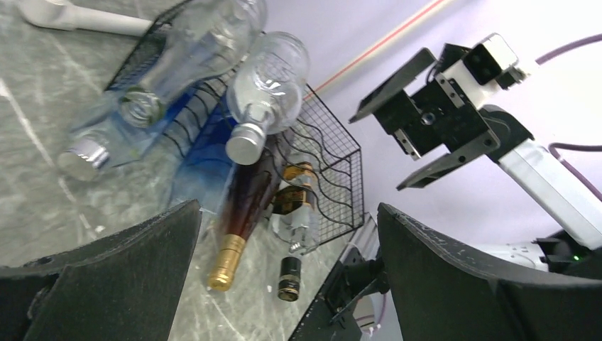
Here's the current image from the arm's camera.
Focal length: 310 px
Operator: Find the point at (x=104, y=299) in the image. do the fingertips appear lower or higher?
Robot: higher
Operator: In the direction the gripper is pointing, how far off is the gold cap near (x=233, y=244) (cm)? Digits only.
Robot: 8.6
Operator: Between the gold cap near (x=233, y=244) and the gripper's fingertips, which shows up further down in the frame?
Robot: the gold cap near (x=233, y=244)
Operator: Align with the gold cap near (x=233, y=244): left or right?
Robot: left
